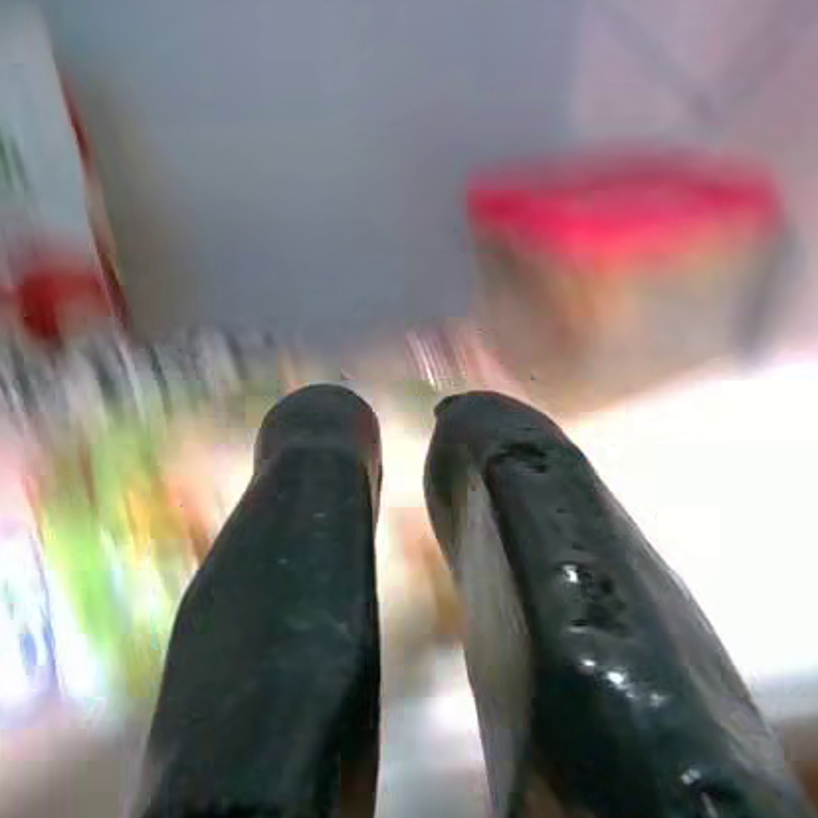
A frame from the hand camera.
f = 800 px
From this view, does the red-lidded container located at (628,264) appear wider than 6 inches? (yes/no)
no
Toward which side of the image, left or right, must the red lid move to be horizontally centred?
left
